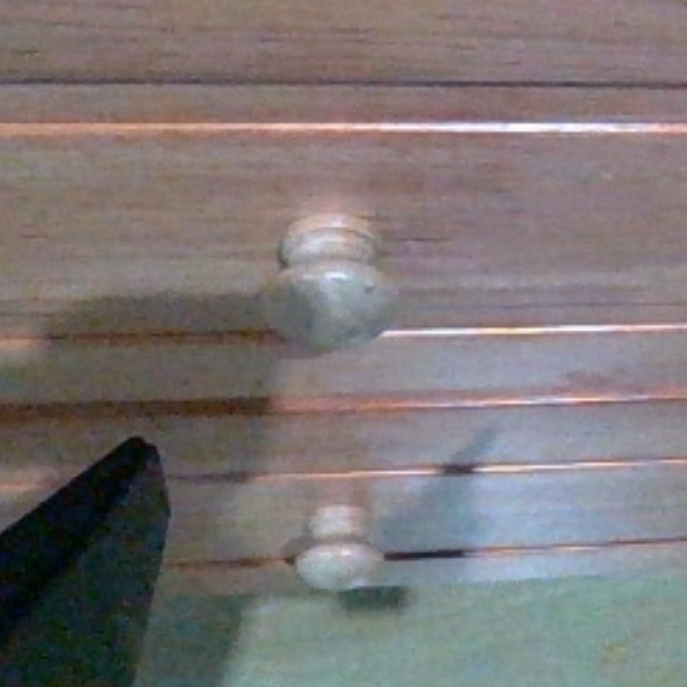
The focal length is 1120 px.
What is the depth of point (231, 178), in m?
0.183
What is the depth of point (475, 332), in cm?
23.3
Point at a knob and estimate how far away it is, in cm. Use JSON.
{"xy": [332, 301], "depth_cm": 19.2}
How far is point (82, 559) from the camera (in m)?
0.083
